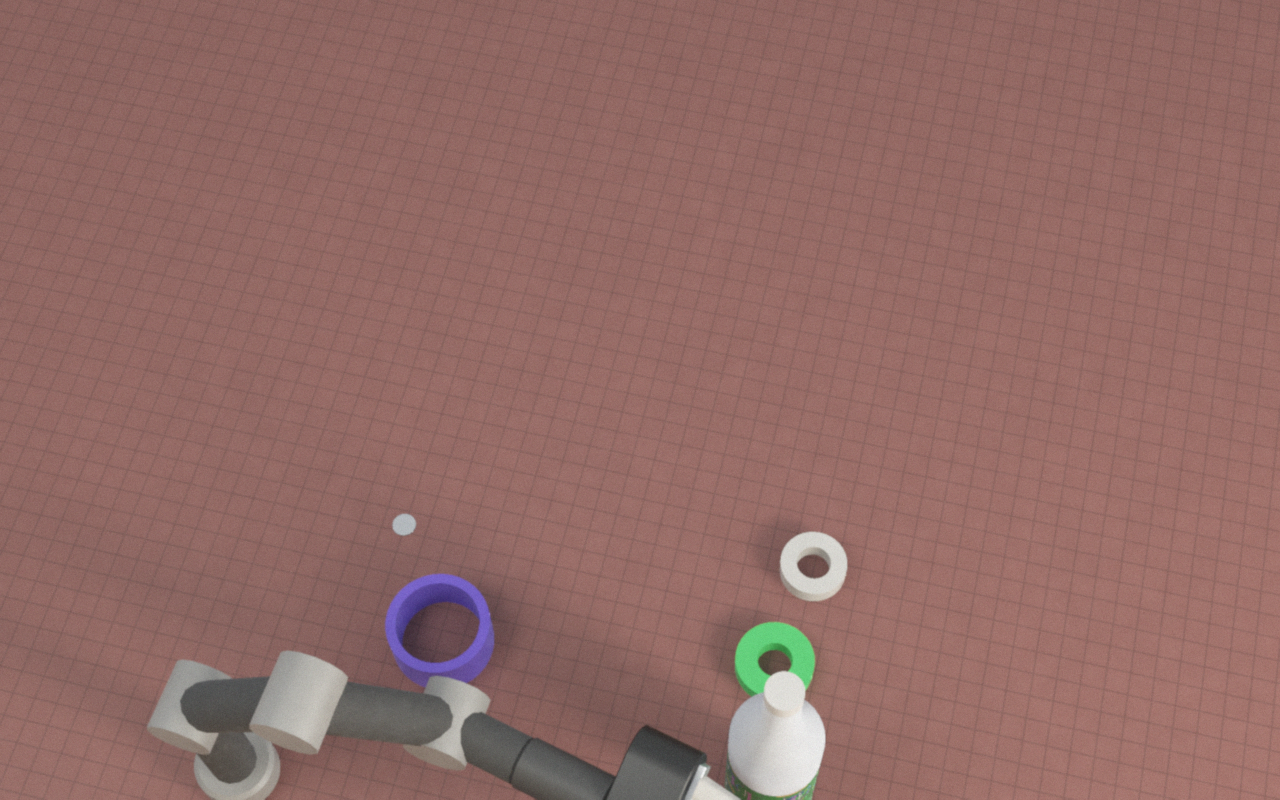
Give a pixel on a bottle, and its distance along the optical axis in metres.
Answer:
(775, 744), 1.434 metres

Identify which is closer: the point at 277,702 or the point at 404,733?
the point at 277,702

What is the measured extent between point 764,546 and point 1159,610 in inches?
14.46

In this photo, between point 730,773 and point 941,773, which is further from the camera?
point 941,773

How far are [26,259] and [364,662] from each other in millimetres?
574

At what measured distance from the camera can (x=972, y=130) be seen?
1.966m

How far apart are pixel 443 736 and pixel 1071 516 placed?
2.138 feet

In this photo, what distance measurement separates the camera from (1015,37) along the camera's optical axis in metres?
2.020

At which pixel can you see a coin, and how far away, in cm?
[404,524], 176.9 cm

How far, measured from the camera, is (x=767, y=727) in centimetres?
142.1

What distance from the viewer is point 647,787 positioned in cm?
143.5

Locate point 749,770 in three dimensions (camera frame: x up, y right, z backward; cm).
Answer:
(-29.1, 8.6, -146.5)

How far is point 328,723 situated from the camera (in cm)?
136.4

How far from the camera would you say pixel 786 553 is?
173.1cm

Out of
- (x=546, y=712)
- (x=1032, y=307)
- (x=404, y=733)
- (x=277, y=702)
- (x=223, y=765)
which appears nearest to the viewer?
(x=277, y=702)

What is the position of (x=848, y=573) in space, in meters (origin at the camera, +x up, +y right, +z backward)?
(-0.162, 0.194, -1.742)

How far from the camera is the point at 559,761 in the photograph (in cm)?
146.4

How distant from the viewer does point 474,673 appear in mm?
1693

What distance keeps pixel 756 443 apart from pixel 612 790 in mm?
466
